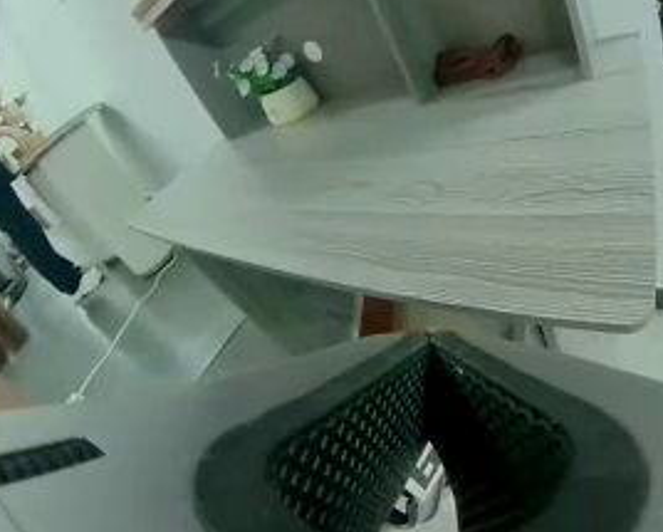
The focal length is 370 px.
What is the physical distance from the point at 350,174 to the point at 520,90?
0.827 ft

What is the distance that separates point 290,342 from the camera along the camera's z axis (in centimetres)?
105.7

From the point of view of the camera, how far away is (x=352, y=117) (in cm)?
62.7

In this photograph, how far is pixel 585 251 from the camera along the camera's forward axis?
0.717 feet

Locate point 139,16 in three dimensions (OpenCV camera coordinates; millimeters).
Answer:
(-469, -517, 713)

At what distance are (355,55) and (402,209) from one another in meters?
0.452

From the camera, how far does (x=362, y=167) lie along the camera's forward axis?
1.576 ft

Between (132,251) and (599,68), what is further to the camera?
(132,251)

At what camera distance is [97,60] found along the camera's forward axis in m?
1.444

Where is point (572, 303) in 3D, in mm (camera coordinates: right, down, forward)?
(145, 31, 205)

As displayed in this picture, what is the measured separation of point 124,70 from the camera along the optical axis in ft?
4.390

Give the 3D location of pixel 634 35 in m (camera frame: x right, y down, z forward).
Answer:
(0.397, -0.287, 0.320)

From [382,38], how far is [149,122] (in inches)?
51.87

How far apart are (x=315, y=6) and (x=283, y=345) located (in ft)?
2.741

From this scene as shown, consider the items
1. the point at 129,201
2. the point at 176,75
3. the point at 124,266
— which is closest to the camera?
the point at 176,75

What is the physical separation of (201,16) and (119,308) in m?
1.374

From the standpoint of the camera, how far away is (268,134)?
0.826 m

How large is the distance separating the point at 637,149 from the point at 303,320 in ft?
3.131

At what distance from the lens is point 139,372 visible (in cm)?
129.9

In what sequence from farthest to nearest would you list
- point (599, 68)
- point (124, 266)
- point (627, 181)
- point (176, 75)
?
point (124, 266), point (176, 75), point (599, 68), point (627, 181)

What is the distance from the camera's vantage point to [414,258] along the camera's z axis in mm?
316

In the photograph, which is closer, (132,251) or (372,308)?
(372,308)
